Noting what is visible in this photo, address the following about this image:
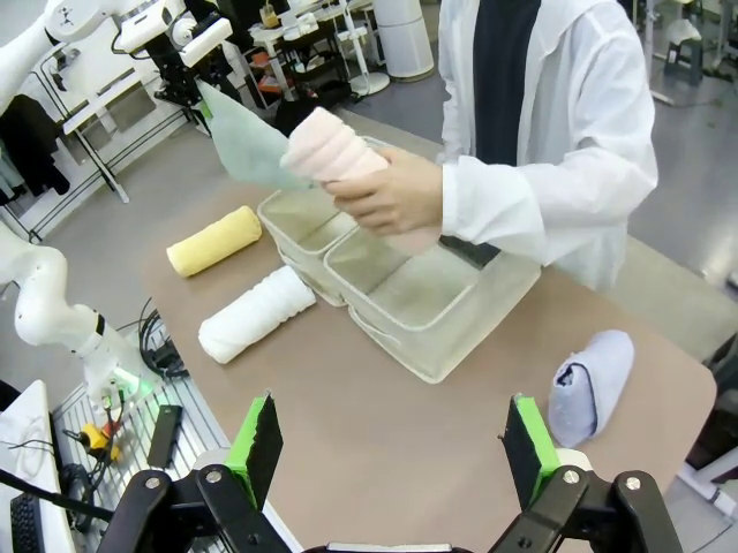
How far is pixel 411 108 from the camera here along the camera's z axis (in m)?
2.821

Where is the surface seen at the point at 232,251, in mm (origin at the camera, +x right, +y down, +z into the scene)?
(-307, -79, 898)

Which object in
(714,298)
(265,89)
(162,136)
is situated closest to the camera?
(714,298)

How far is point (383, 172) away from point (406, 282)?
0.353m

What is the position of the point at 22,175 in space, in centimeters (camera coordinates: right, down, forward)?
(-323.3, -103.6, 282.6)

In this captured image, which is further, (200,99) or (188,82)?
(200,99)

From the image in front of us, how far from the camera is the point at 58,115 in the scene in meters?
3.018

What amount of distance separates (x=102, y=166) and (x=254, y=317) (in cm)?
357.1

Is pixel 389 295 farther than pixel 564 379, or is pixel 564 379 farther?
pixel 389 295

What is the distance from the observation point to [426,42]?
290.7 cm

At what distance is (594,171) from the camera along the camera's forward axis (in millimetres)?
417

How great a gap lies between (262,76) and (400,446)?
3478 mm

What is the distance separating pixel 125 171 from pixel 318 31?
8.176ft

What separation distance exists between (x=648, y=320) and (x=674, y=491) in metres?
0.724

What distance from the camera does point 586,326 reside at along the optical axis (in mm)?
599

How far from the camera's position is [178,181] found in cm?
314.1

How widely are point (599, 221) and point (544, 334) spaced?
9.00 inches

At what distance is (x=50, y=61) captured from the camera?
2.664 metres

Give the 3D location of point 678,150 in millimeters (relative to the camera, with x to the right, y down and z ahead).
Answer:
(1898, -843, 1989)

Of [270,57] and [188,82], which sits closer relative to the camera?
[188,82]

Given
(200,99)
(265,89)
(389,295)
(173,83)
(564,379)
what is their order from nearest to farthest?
(564,379) → (173,83) → (200,99) → (389,295) → (265,89)

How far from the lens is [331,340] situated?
0.705 metres

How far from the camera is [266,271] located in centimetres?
85.1
